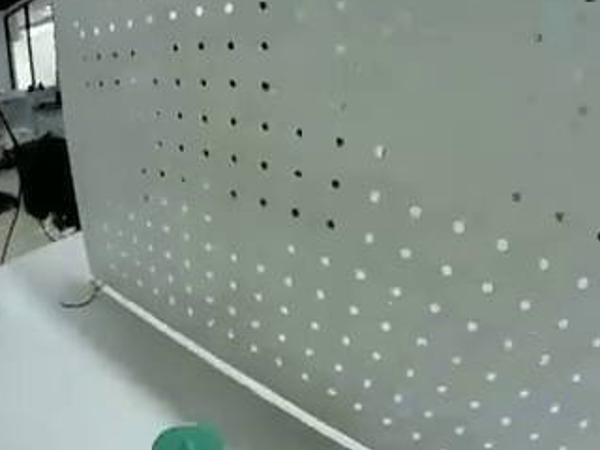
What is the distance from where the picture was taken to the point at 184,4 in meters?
0.240

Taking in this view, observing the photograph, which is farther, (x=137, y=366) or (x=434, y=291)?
(x=137, y=366)

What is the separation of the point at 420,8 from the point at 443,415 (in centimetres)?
24.0

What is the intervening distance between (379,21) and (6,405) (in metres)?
0.417

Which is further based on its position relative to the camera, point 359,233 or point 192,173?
point 192,173

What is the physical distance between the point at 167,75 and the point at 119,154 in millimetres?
106

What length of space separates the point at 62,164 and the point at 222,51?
7.914 feet

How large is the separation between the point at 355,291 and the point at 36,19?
619.9 centimetres

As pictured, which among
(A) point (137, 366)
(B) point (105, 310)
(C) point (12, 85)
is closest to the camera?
(A) point (137, 366)

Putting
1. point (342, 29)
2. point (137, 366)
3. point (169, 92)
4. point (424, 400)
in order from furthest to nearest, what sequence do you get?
point (137, 366), point (169, 92), point (424, 400), point (342, 29)

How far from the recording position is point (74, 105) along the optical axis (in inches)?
13.89

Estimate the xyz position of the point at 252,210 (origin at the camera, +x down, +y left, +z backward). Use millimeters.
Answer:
(-10, 33, -276)

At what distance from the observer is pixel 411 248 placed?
0.220 meters

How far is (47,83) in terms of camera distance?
4612 millimetres

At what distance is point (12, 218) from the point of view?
2.297 meters

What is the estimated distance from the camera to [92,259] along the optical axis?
43.9cm

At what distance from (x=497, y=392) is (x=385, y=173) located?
14.8 cm

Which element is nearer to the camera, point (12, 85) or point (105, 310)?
point (105, 310)

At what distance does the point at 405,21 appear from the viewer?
0.178 meters

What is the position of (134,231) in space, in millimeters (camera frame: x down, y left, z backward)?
(4, 162, -366)

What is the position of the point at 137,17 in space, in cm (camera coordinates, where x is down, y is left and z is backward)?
(-16.9, 11.3, -26.4)

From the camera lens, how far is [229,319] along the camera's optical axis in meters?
0.329

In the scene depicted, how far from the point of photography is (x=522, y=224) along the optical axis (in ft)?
0.593
